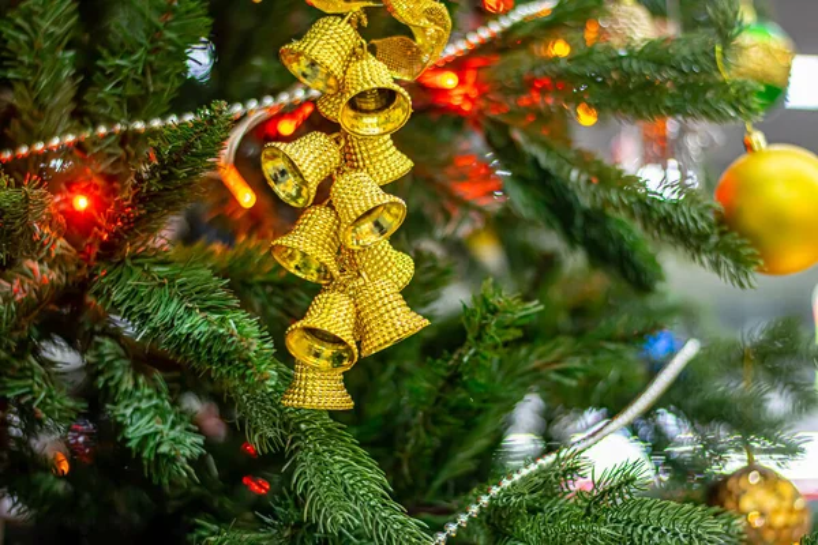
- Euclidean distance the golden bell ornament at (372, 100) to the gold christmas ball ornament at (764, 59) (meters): 0.327
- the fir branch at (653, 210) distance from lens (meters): 0.674
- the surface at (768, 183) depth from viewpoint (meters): 0.704
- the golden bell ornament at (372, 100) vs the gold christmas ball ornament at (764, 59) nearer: golden bell ornament
